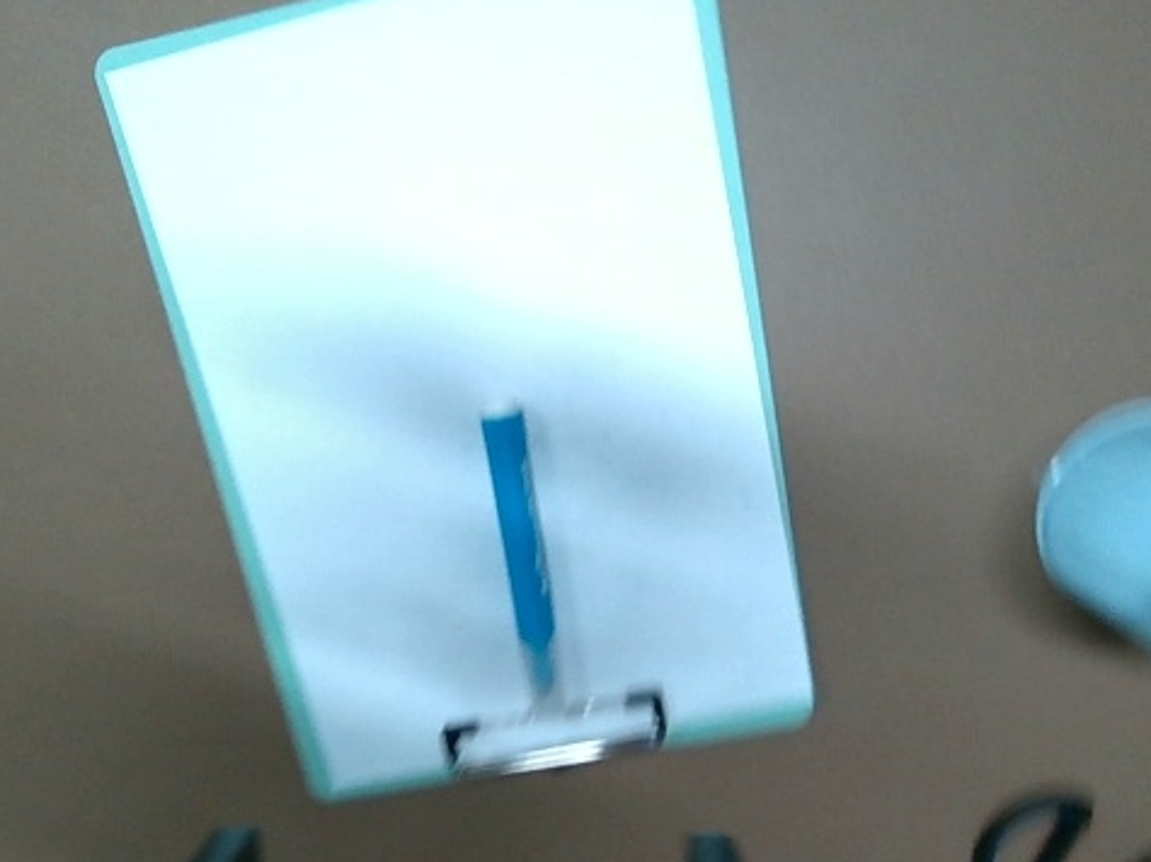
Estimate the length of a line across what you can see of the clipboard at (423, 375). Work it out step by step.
Actual size ≈ 22.1 cm
Edge pixels: (198, 410), (758, 323)
Apparent size = √((758 − 198)² + (410 − 323)²) = 567 px
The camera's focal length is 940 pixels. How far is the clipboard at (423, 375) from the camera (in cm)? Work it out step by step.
Distance = focal length × actual size / apparent size = 940 × 22.1 / 567 = 36.6 cm
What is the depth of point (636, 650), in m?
0.391
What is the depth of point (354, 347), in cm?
36.2
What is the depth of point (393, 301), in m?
0.356
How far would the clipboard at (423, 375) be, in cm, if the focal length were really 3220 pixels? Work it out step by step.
Distance = focal length × actual size / apparent size = 3220 × 22.1 / 567 = 125.5 cm
